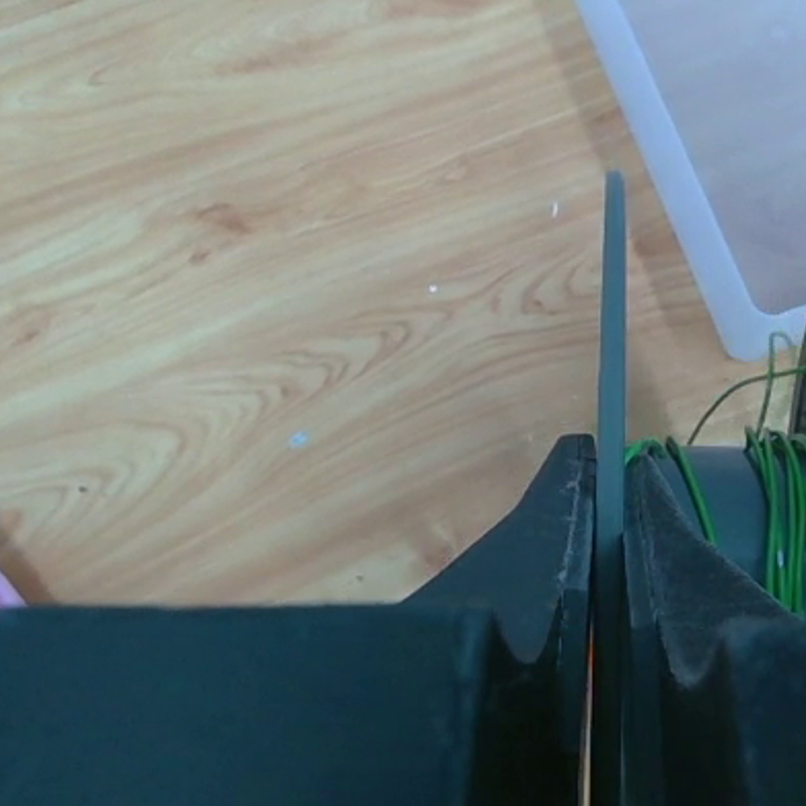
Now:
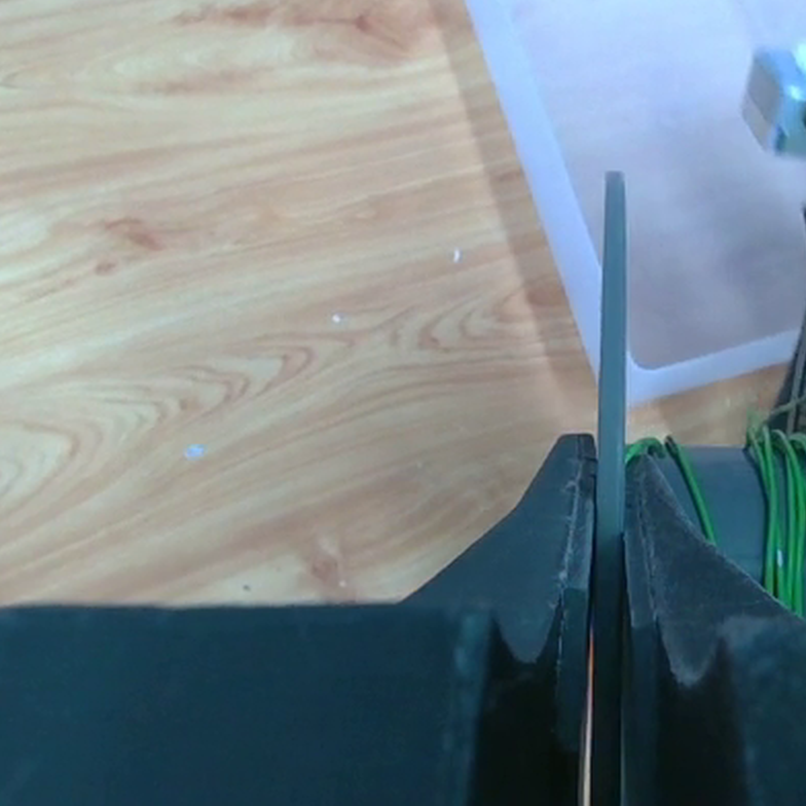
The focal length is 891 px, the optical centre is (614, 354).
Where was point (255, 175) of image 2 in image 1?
[340, 146]
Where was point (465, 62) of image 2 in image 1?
out of view
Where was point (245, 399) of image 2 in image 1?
[346, 381]
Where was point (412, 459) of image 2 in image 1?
[522, 433]
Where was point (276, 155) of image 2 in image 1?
[360, 122]
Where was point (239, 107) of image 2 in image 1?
[319, 77]
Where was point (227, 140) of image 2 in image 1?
[309, 113]
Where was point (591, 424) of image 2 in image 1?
[715, 382]
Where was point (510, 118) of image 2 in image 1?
[601, 52]
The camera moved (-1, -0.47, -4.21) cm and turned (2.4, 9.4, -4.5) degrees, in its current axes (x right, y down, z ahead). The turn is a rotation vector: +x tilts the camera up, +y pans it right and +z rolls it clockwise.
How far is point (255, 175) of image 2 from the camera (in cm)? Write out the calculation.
Same point in image 1: (340, 146)
Lens distortion: small
Corrected for the turn = (340, 146) rotated by (-2.4, -9.4, 4.5) degrees = (191, 145)
Parallax in x = 191 - 255 = -64 px
Pixels from centre = 191 - 614 = -423 px
Depth = (focal length · move right - pixels from centre · move ahead) / parallax = (891 · (-1) - (-423) · (-4.21)) / (-64) = (-891 - 1780.83) / (-64) = -2671.83 / (-64) = 41.7 cm
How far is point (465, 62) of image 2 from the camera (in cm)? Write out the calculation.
Same point in image 1: out of view, so can't triangulate
Depth ≈ 46.9 cm
